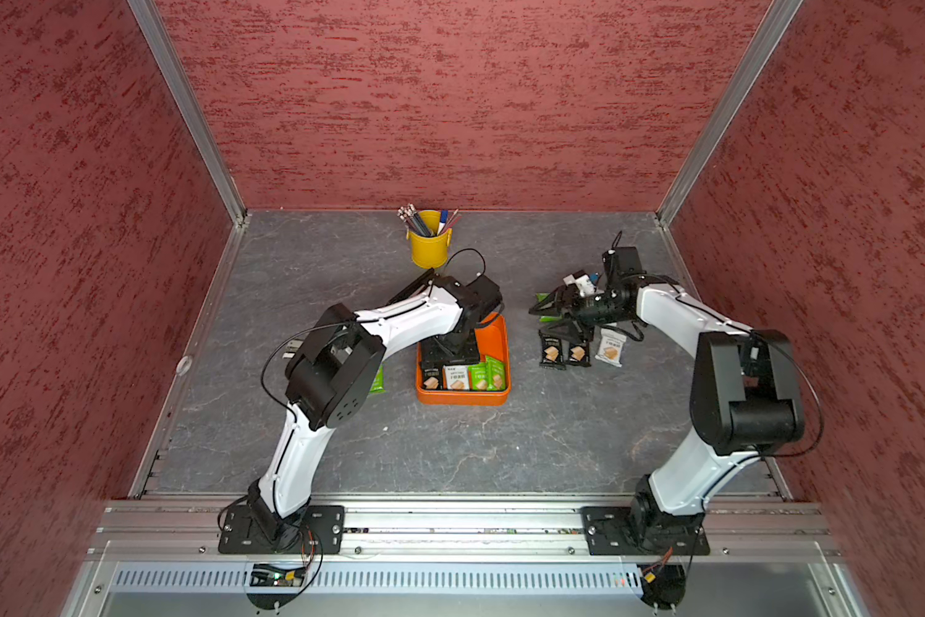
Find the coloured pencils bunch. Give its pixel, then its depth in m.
(407, 214), 0.991 m
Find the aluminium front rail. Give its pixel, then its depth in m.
(799, 532), 0.770 m
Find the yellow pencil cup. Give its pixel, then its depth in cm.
(429, 250), 107.4 cm
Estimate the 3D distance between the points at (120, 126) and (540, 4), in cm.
80.1
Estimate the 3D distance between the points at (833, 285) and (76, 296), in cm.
123.8
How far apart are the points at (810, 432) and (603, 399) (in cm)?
34.7
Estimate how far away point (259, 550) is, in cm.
73.3
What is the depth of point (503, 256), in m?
1.151
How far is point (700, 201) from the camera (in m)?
1.129
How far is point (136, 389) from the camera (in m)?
0.853
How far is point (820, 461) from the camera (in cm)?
77.8
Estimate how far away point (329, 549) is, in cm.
73.6
